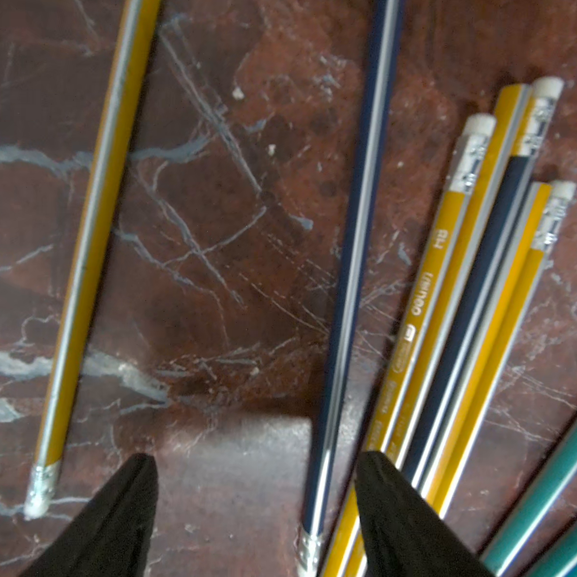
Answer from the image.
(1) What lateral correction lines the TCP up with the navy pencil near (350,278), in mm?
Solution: right by 28
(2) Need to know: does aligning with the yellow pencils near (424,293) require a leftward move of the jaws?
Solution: No
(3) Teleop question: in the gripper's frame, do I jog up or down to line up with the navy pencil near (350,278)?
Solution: up
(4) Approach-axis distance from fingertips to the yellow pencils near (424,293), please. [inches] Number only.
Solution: 0.9
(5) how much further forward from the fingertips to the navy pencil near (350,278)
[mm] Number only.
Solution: 25
